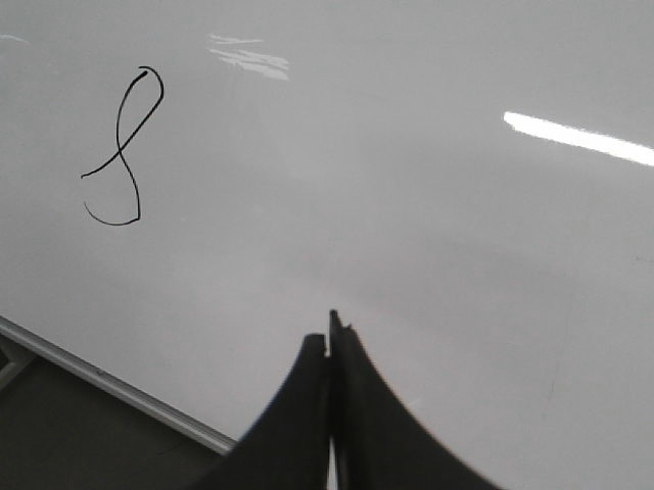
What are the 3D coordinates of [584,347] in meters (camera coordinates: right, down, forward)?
(0.161, 0.071, 0.314)

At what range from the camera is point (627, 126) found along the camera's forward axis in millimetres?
287

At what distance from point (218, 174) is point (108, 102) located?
0.396 feet

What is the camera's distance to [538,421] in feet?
1.09

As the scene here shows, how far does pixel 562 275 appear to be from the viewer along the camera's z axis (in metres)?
0.31

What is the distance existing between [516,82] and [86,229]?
1.237ft

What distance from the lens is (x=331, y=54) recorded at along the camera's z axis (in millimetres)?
348

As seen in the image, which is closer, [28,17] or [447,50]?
[447,50]

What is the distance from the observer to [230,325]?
417 millimetres

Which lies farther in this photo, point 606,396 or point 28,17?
point 28,17

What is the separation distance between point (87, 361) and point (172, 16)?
12.90 inches

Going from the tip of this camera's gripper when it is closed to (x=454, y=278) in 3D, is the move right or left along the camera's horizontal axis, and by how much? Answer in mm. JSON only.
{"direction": "right", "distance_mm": 85}

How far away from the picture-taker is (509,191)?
317mm

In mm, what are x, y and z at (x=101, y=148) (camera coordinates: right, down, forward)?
(-193, -73, 439)

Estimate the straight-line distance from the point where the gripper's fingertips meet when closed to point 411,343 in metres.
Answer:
0.25

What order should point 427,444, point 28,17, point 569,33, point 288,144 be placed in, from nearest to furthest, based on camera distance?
1. point 427,444
2. point 569,33
3. point 288,144
4. point 28,17

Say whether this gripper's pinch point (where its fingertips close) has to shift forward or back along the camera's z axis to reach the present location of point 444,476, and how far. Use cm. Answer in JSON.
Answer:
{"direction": "back", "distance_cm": 5.4}

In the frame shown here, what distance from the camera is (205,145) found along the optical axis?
0.40m

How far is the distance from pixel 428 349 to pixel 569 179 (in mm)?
145

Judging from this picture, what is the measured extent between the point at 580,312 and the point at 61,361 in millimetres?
463

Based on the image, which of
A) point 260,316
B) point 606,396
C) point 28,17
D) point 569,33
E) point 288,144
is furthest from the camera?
point 28,17

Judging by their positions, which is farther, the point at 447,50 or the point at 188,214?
the point at 188,214

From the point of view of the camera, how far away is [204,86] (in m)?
0.39

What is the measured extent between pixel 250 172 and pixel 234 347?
0.482ft

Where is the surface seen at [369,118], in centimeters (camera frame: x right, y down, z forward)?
(3.1, -7.8, 34.4)

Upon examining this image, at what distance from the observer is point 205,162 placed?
401 millimetres

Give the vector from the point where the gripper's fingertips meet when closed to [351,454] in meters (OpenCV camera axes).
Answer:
(0.001, -0.002, -0.048)
